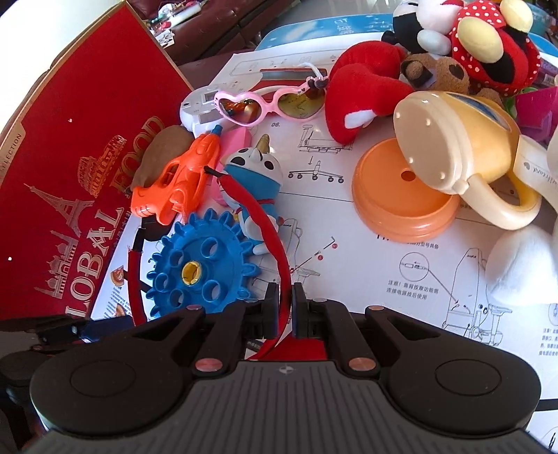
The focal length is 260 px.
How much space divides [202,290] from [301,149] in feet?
0.53

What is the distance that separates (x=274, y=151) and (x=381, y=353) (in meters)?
0.23

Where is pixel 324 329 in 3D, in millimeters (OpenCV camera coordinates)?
(14, 39, 92)

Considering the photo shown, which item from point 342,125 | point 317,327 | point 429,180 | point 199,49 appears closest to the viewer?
point 317,327

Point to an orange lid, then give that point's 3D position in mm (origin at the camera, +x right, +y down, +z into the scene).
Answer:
(401, 196), at (81, -21, 171)

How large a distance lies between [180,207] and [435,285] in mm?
237

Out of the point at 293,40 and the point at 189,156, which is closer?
the point at 189,156

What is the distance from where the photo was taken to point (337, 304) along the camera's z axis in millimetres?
95

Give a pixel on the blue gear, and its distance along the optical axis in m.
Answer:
(201, 269), 0.216 m

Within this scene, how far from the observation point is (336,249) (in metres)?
0.20

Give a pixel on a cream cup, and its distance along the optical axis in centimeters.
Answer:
(460, 140), 10.8 centimeters

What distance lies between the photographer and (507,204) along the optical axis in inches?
4.14

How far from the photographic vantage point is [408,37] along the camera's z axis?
0.21m

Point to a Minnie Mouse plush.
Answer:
(488, 45)

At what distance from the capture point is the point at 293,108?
0.826ft

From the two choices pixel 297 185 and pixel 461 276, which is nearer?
pixel 461 276

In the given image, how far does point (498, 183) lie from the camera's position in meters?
0.16

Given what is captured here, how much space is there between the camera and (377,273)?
0.18 meters

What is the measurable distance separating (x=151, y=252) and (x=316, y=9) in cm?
219.2

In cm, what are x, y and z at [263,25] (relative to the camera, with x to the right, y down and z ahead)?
(-15.7, -131.4, 133.4)

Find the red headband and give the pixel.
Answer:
(269, 238)

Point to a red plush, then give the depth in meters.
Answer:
(363, 91), 0.171 meters

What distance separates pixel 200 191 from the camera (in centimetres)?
25.3
